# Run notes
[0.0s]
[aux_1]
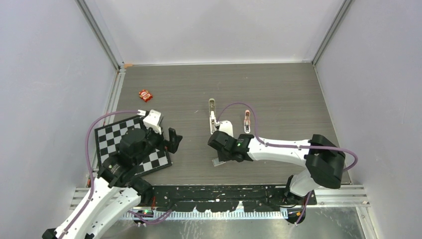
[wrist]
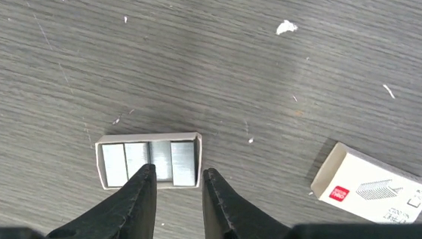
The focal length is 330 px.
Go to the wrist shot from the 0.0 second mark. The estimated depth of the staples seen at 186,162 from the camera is 180 mm.
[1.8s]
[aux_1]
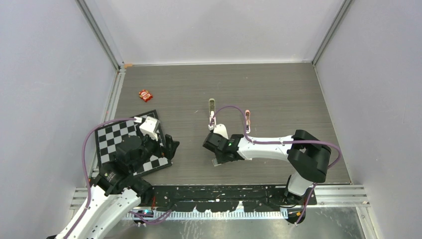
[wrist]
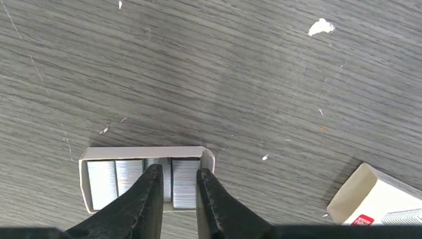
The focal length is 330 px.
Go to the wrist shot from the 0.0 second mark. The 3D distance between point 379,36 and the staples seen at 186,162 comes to 118 mm.
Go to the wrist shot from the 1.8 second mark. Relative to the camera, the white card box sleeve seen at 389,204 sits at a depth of 154 mm.
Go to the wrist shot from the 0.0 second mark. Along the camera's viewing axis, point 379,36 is 173 mm out.
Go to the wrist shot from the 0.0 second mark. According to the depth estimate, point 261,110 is 183 mm from the camera.
